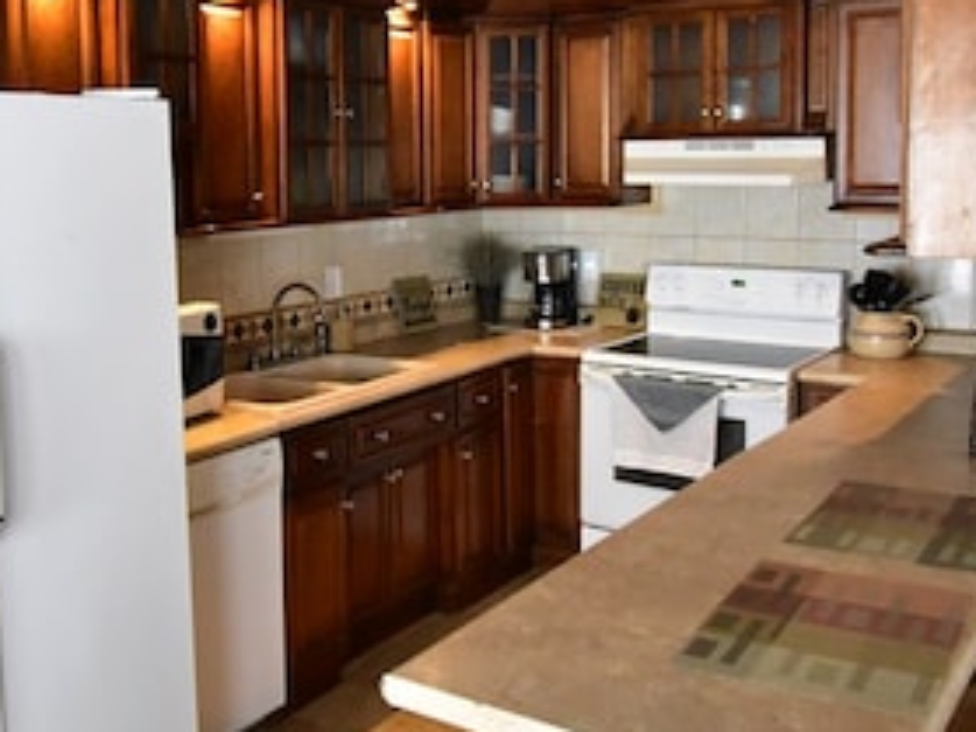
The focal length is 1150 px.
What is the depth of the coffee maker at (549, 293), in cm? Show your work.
Endpoints: (550, 246), (559, 329)
True size: about 34.6 cm
Size in the image = sqrt((559 - 550)^2 + (329 - 246)^2) = 83 px
Depth = focal length * true size / size in the image = 1150 * 34.6 / 83 = 479.4 cm
